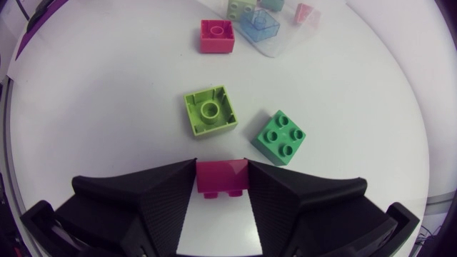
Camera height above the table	130mm
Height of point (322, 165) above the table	0mm
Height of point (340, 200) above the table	80mm
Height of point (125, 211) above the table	73mm
